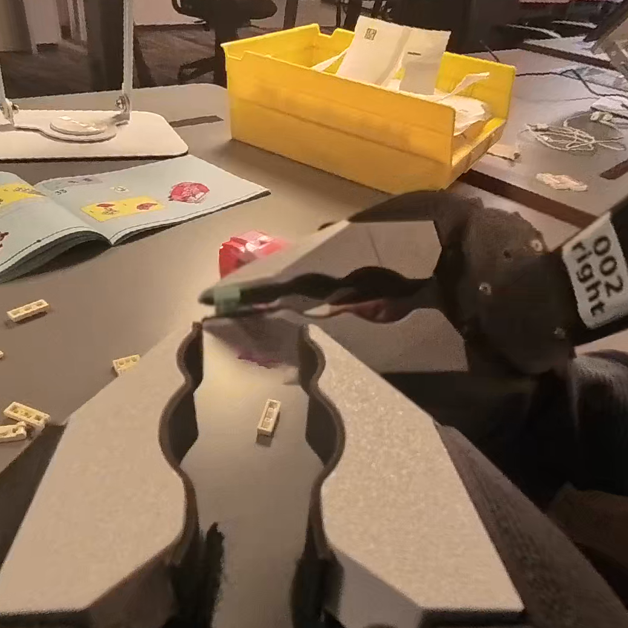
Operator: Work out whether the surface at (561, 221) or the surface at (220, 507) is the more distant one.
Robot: the surface at (561, 221)
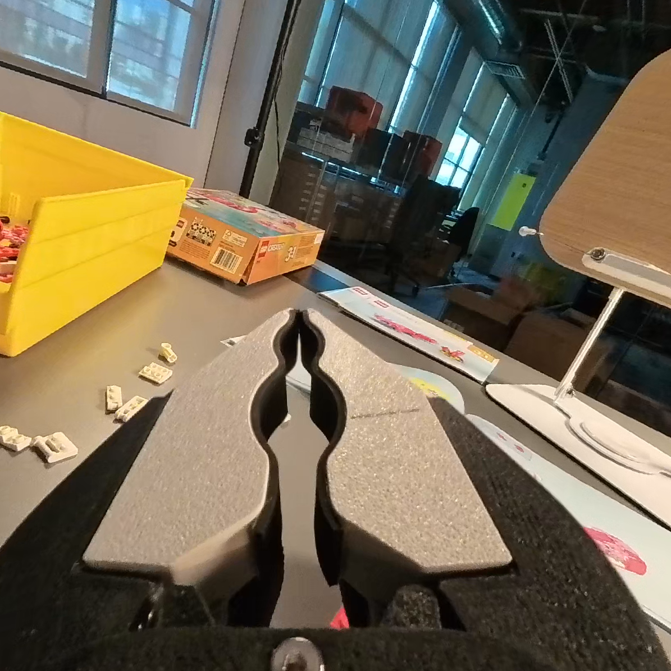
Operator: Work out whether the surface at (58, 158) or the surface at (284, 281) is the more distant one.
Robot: the surface at (284, 281)
